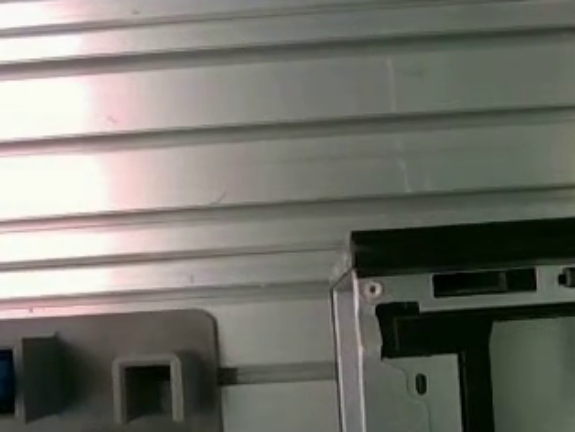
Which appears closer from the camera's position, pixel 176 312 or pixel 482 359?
pixel 482 359

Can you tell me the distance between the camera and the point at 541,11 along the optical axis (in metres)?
0.368

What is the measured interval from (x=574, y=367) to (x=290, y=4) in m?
0.243

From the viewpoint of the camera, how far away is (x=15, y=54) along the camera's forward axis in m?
0.373

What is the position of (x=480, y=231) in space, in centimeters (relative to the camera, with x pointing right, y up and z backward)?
(4.9, -0.4, -18.6)

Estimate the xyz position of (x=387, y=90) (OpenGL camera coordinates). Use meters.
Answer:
(0.049, 0.061, -0.365)

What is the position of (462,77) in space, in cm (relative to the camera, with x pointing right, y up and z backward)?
(8.6, 6.7, -36.5)

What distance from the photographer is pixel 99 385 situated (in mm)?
345

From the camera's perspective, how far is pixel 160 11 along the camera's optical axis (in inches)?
14.69

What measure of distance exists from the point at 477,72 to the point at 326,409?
181 millimetres

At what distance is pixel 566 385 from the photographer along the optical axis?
0.191m

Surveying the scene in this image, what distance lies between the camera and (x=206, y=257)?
35.7 cm

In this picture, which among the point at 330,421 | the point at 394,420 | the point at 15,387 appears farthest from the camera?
the point at 330,421

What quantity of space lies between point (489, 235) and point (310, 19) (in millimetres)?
215

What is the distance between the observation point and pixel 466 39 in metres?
0.367

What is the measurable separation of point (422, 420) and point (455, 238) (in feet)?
0.154

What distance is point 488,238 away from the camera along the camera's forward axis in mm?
185

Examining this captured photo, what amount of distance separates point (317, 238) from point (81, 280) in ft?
0.390

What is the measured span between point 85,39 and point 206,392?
0.186m

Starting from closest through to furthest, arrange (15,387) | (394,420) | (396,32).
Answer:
(394,420)
(15,387)
(396,32)

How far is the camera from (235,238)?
35.8 centimetres

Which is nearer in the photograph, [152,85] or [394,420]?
[394,420]

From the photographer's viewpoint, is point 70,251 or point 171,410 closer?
point 171,410
